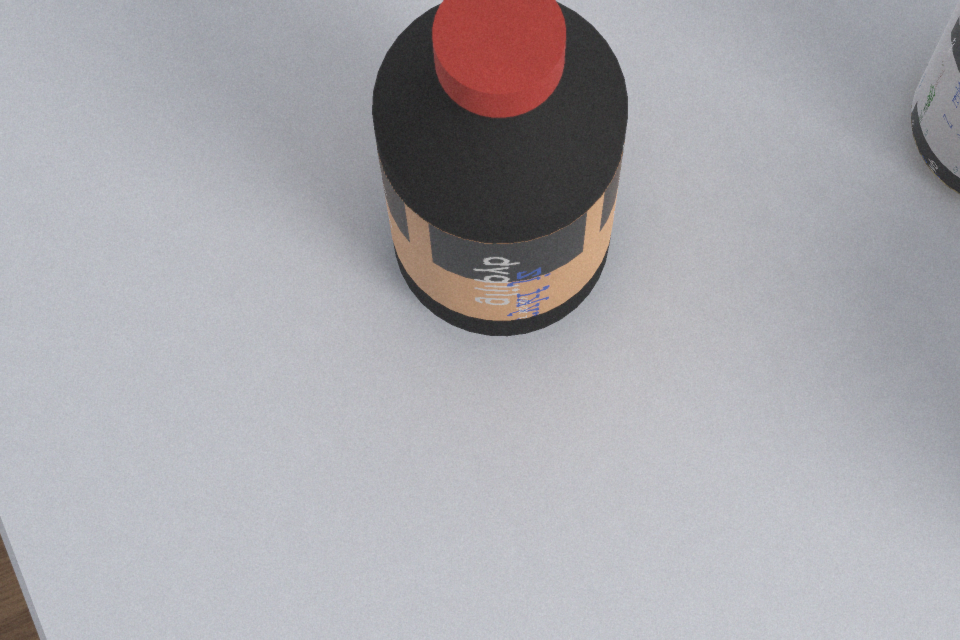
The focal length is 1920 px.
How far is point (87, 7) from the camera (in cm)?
57.8
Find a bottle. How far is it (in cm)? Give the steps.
Pixel: (500, 160)
Edge pixels: (380, 168), (620, 168)
Size in the image = 620 - 380 = 240 px
Actual size ≈ 5.9 cm
Distance = focal length × actual size / size in the image = 1920 × 5.9 / 240 = 47.2 cm
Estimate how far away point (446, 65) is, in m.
0.428
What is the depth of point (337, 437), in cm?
53.7
